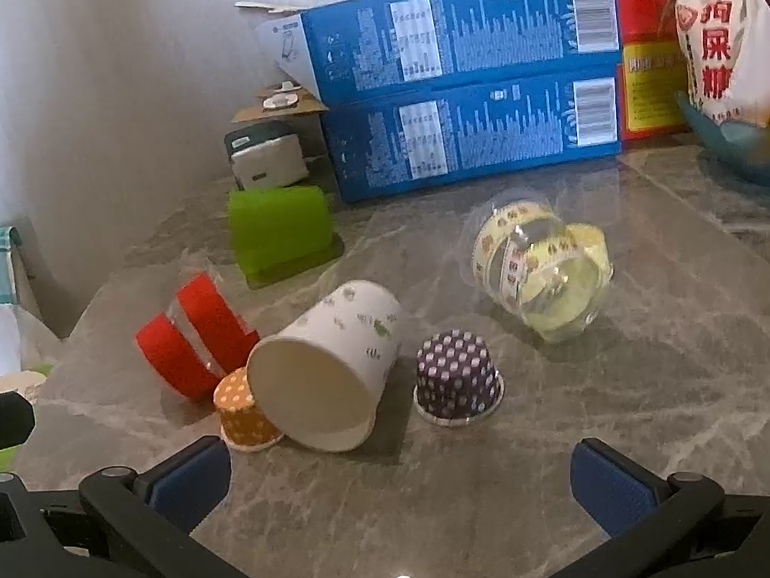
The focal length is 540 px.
depth of the white paper cup at 329,368
Answer in cm. Round it. Write numbers in words.
=> twenty-five centimetres
How far do you reckon the green cup at 281,227 is from the orange dotted cup at 245,411? Answer in cm. Round it. Write numbers in words.
=> twenty centimetres
11 centimetres: is the white paper cup at 329,368 wider than that?
=> no
What is the distance between the camera and the purple dotted cup at 457,378? Answer in cm. Round it. Write numbers in words.
=> twenty-seven centimetres
Estimate the physical length of the white paper cup at 329,368 from the picture. Answer in cm. Round it. Write numbers in words.
=> ten centimetres
Estimate depth: the grey marble table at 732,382. Answer in cm. Round it. Write numbers in words.
=> twenty-six centimetres
